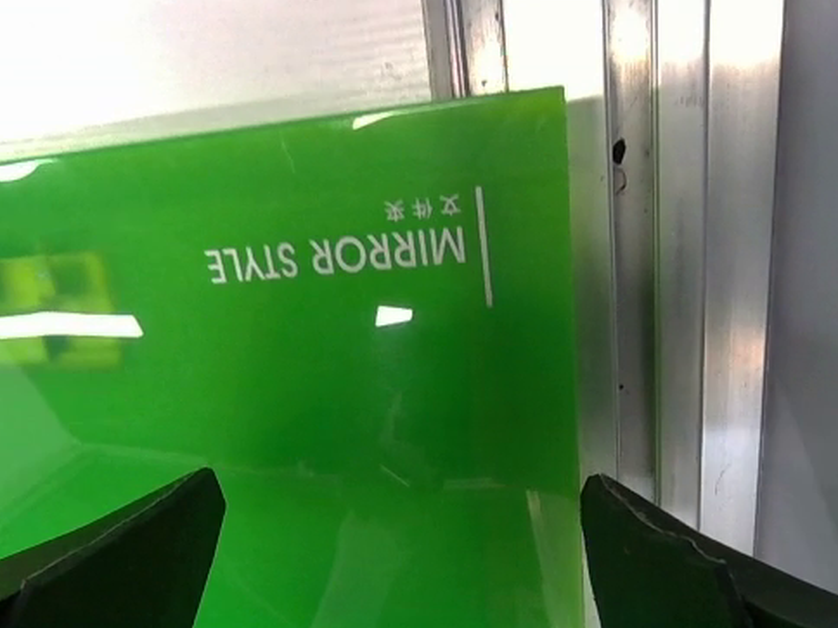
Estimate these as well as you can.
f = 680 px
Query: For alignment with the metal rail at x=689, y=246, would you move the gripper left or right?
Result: right
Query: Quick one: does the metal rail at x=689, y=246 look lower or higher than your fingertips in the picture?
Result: Higher
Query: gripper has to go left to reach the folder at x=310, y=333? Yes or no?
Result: Yes
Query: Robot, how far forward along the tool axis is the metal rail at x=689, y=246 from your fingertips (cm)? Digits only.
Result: 2.7
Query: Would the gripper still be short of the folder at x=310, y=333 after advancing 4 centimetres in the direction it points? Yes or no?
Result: No
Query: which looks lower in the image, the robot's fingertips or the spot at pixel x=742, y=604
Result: The spot at pixel x=742, y=604
